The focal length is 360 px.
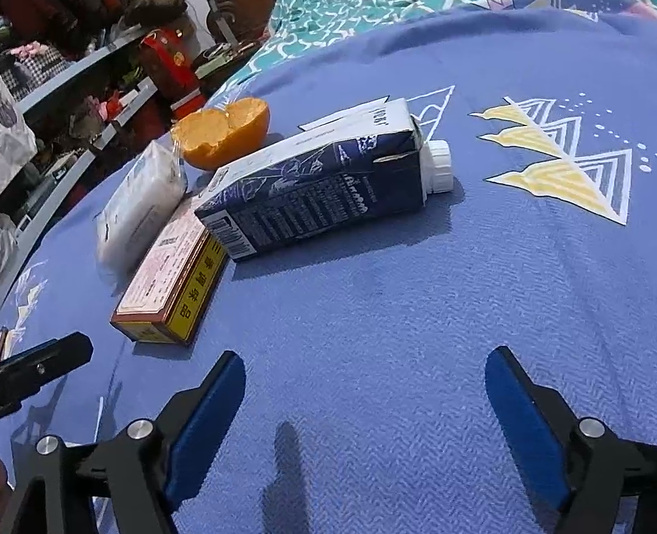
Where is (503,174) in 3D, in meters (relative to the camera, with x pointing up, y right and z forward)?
(0.051, 0.095, 0.176)

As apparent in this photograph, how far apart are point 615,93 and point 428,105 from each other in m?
0.158

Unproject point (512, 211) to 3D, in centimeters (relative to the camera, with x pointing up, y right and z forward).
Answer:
(2.7, 8.9, 15.7)

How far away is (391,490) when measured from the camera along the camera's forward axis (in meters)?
0.102

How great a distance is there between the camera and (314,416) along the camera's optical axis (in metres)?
0.133

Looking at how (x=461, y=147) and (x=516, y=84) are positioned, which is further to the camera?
(x=516, y=84)

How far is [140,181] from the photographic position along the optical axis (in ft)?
0.802

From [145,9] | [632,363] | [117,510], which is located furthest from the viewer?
[145,9]

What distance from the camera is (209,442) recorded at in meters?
0.084

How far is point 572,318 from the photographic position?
11.1cm

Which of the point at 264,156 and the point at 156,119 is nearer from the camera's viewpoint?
the point at 264,156

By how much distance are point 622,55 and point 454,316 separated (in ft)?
1.106

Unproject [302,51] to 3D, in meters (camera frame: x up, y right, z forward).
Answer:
(0.537, -0.077, 0.785)

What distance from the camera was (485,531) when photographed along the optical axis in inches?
3.16

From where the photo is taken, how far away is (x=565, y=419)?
2.61 inches

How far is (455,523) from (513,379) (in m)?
0.051

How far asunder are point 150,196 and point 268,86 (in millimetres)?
344

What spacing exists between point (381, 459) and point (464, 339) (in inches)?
2.13

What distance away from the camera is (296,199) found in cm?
17.4

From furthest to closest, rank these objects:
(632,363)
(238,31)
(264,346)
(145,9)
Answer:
(238,31) → (145,9) → (264,346) → (632,363)

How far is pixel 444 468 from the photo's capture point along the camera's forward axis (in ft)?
0.327

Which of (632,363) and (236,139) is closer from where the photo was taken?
(632,363)

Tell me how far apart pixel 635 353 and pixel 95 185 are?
5.501 ft
